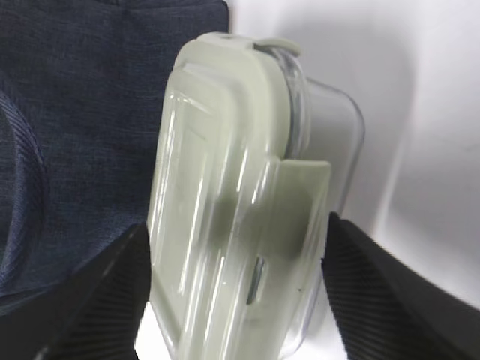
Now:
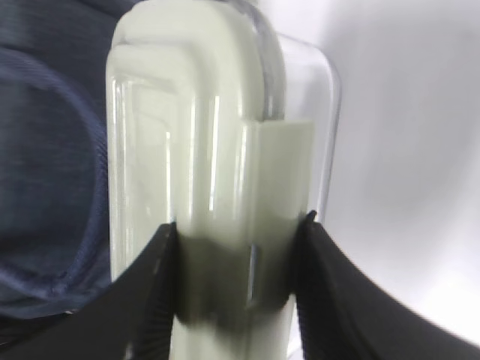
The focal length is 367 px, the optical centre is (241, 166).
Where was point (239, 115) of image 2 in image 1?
moved
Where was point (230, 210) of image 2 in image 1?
moved
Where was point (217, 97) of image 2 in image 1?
moved
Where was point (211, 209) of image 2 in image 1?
moved
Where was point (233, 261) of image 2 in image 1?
moved
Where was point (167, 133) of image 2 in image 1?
moved
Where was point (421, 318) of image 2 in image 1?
on the gripper
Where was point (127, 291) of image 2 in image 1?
on the gripper
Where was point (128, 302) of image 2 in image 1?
on the gripper
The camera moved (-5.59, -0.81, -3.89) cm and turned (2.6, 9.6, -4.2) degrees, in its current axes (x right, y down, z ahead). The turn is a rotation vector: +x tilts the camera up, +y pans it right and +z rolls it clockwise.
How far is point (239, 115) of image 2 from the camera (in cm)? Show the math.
Match in image 1: it moved, so can't triangulate
Depth ≈ 9.2 cm
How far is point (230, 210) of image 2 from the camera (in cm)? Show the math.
Match in image 1: it moved, so can't triangulate
Depth ≈ 9.5 cm
